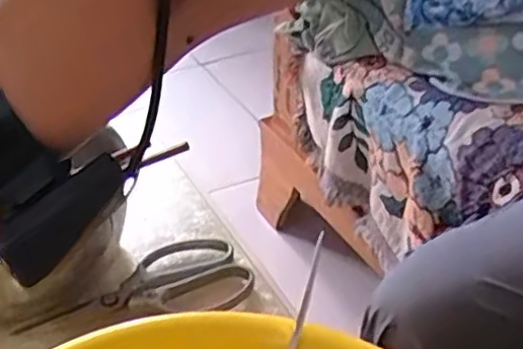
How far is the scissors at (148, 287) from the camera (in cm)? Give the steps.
Edge pixels: (18, 327), (245, 299)
Actual size parallel to the image plane: about 19.8 cm
Apparent size = sqrt((245 - 18)^2 + (327 - 299)^2) = 229 px
Focal length: about 680 px
Distance = focal length * actual size / apparent size = 680 * 19.8 / 229 = 58.8 cm
